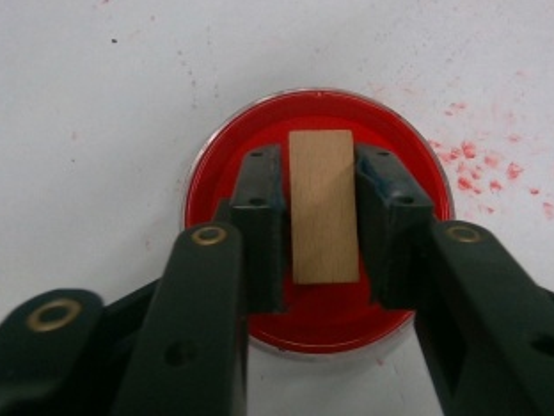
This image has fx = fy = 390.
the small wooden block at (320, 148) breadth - 1.6 centimeters
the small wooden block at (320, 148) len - 3.8 centimeters
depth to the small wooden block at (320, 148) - 9.8 centimeters
